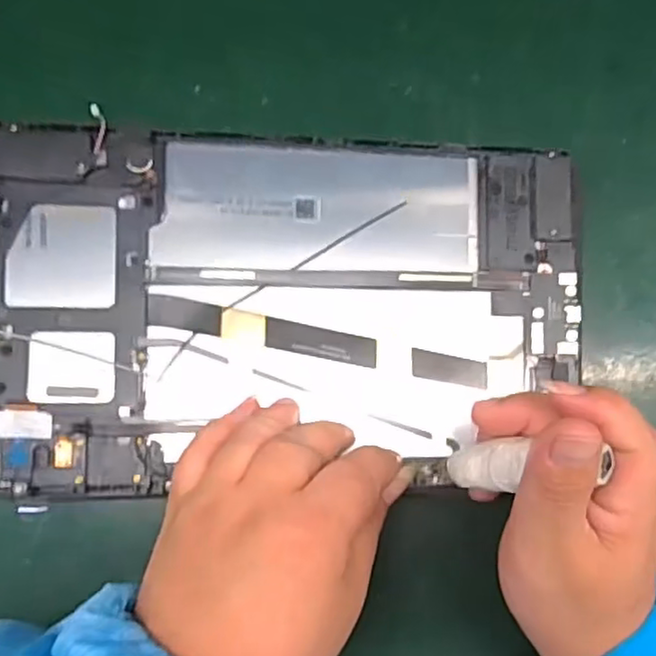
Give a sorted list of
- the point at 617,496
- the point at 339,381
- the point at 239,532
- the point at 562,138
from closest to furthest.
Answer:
the point at 617,496, the point at 239,532, the point at 339,381, the point at 562,138

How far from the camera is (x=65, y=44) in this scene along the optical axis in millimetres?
340

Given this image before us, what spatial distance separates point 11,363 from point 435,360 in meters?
0.168

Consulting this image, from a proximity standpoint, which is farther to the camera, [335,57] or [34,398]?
[335,57]

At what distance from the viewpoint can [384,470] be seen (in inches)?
9.46

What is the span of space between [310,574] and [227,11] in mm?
264

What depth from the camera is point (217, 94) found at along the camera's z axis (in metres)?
0.330

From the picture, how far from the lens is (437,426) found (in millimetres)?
270

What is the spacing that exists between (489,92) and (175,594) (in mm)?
263

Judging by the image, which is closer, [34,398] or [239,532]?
[239,532]

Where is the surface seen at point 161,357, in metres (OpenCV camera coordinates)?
(-0.064, 0.015, 0.288)

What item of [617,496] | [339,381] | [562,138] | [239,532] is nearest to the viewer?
[617,496]

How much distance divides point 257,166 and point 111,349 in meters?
0.098

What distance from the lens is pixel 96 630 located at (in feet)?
0.660

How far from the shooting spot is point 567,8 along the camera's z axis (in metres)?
0.325

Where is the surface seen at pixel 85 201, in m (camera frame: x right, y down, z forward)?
(-0.093, -0.048, 0.301)

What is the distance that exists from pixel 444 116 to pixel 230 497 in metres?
0.207

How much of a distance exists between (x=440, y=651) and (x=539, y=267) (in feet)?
0.600

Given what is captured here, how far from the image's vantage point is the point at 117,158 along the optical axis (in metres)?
0.302

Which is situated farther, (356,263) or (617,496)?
(356,263)

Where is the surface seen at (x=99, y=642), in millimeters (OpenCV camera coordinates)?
(-65, 94, 197)

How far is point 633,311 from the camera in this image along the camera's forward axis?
29.6 centimetres

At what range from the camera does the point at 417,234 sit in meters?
0.287
